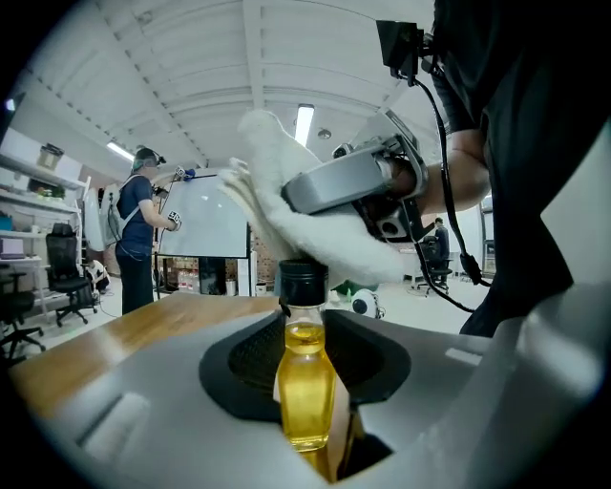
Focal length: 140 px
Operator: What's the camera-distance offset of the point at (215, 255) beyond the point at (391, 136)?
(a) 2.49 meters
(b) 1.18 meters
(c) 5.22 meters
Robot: (b) 1.18 meters
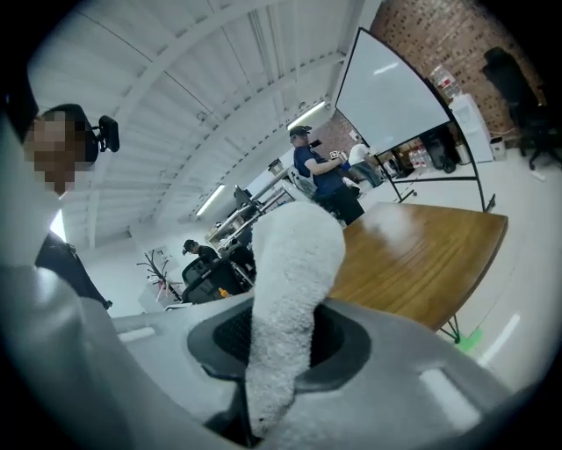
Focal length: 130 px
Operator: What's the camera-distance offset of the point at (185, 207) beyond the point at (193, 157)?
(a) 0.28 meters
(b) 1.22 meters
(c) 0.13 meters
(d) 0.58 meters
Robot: (b) 1.22 meters
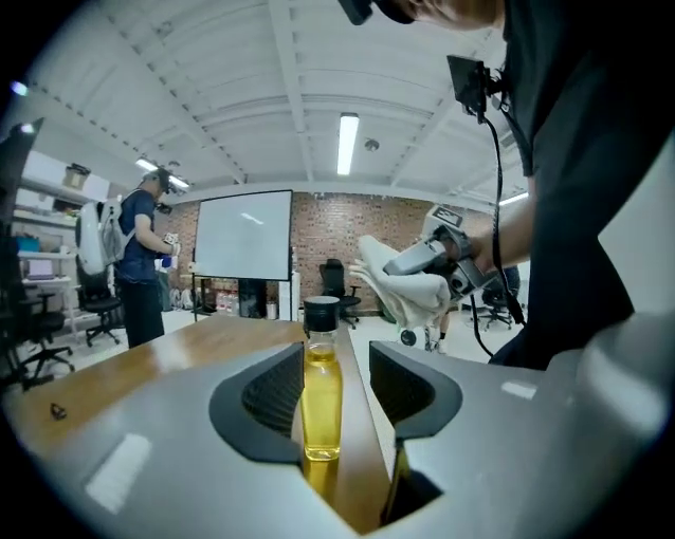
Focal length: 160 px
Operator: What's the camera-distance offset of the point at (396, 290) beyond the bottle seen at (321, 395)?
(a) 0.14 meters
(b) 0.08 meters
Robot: (b) 0.08 meters
